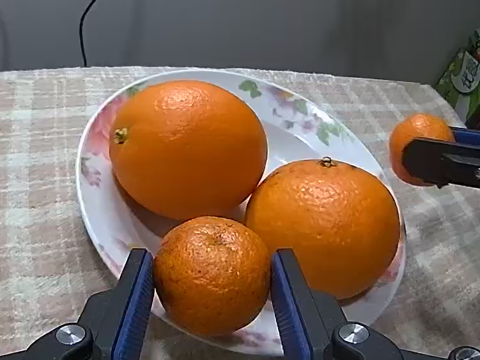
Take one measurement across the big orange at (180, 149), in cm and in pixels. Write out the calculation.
Actual size ~ 6.9 cm
Edge pixels: (111, 160), (264, 137)
Size in the image = sqrt((264 - 111)**2 + (160 - 137)**2) = 155 px
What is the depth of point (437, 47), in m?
0.70
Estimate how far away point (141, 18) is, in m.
0.45
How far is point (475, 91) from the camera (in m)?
0.69
